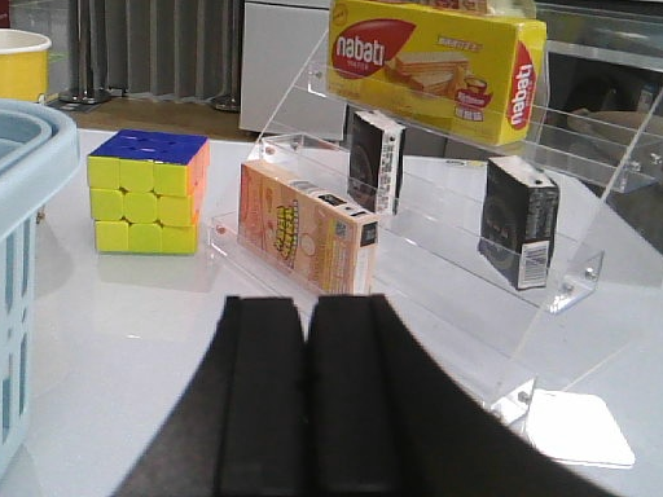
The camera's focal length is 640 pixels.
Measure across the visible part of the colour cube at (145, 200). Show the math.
True span ≈ 11.7 cm
Edges: (144, 253), (148, 132)
Span in pixels = √((148 − 144)² + (253 − 132)²) = 121 px
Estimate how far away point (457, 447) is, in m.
0.07
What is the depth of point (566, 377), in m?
0.46
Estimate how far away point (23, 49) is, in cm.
54.3
